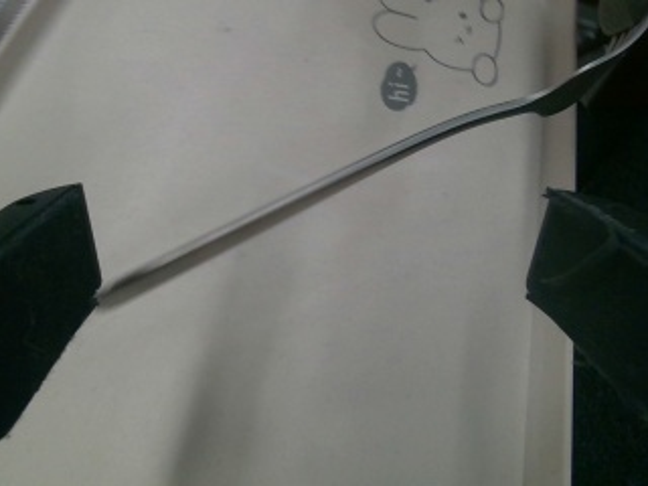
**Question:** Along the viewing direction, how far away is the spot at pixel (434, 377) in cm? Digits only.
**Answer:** 17.6

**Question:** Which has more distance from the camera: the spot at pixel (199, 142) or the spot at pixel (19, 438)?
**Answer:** spot at pixel (199, 142)

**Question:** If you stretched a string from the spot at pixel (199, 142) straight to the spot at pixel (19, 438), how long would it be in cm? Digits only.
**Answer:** 13.5

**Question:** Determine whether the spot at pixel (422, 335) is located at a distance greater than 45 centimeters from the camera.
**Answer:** no

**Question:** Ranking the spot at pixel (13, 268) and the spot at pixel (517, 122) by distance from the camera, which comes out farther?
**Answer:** spot at pixel (517, 122)

